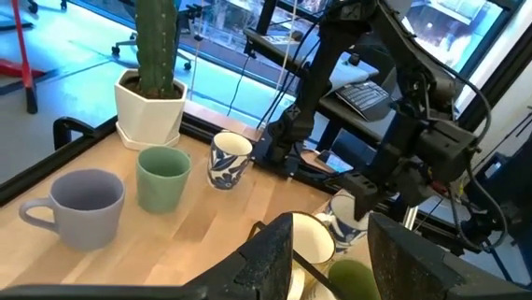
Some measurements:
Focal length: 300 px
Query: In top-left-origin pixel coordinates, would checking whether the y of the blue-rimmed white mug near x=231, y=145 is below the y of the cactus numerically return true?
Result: no
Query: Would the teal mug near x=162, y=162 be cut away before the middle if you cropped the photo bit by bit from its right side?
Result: no
